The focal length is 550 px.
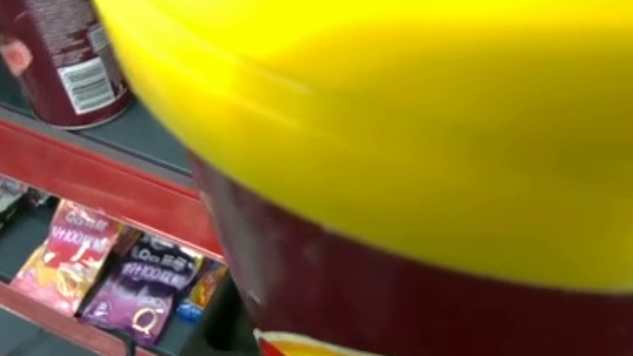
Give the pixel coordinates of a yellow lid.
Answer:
(450, 158)

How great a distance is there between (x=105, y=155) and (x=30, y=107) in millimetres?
78

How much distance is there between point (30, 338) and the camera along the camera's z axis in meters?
1.141

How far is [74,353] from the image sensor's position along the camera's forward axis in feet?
3.657

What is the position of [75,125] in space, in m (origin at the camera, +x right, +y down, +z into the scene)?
(-0.149, -0.032, 0.363)

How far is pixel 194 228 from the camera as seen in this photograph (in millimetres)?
333

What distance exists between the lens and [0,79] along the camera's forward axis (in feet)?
1.359

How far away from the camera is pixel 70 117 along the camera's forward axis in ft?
1.170

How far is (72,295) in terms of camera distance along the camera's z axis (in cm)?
76.3

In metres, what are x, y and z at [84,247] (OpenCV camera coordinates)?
(-0.316, 0.097, 0.787)

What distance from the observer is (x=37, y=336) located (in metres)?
1.140

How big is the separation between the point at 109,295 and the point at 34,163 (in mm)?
424

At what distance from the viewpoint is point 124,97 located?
36.6 centimetres
